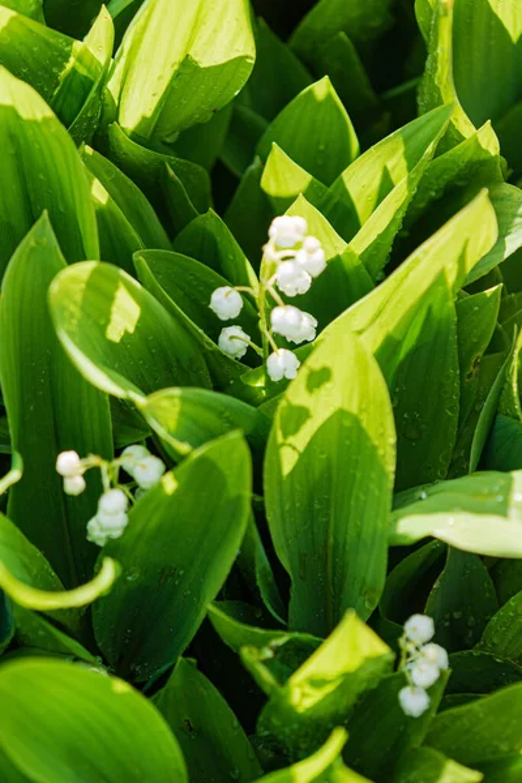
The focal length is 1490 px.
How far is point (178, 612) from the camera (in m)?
0.41
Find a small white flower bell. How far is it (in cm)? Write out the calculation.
Position in the image: (294, 324)
Edge pixels: (270, 313), (315, 334)
Span in the image = √((315 − 270)² + (334 − 313)²) = 50 px
Actual span ≈ 1.3 cm
Distance = focal length × actual span / span in the image = 1490 × 1.3 / 50 = 38.7 cm
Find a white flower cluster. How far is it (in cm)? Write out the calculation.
Position in the image: (289, 281)
Edge pixels: (268, 373), (303, 218)
Span in the image = √((303 − 268)² + (373 − 218)²) = 159 px
Actual span ≈ 4.2 cm
Distance = focal length × actual span / span in the image = 1490 × 4.2 / 159 = 39.4 cm
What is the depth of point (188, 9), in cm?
45.5
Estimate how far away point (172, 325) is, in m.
0.42
